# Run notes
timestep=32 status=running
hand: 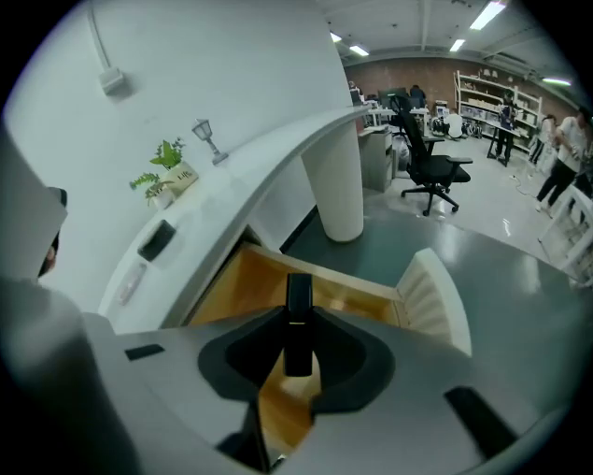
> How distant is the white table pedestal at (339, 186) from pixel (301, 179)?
15.1 inches.
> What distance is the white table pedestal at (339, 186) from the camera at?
24.7 inches.
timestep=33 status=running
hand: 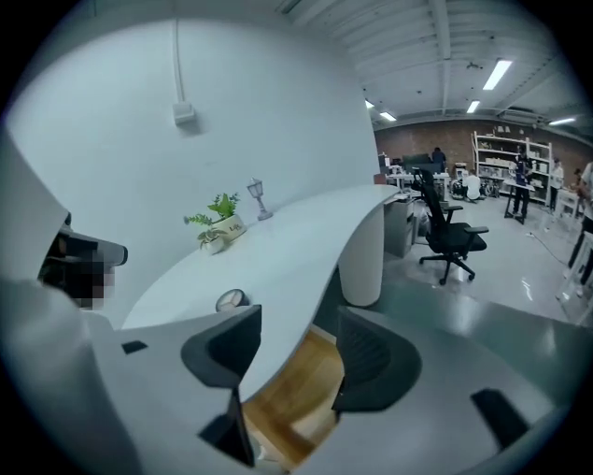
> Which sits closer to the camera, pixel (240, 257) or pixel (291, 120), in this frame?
Pixel (240, 257).
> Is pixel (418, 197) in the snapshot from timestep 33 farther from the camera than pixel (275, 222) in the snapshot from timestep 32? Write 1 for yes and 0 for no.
1
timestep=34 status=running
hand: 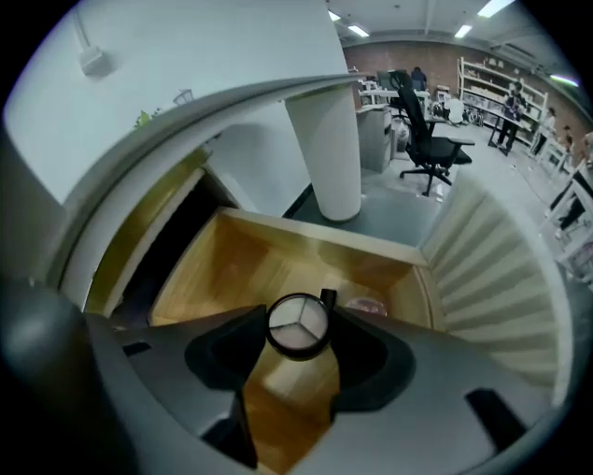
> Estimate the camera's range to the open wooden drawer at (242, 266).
10.2 inches.
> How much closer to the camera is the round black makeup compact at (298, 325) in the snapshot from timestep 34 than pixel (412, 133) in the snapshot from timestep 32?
27.6 inches.
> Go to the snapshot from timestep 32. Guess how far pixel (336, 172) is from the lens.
22.7 inches.
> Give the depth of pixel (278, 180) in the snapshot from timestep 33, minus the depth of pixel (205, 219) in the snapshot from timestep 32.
25.6 inches.
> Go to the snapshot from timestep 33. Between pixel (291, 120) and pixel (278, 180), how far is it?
16.7 inches.
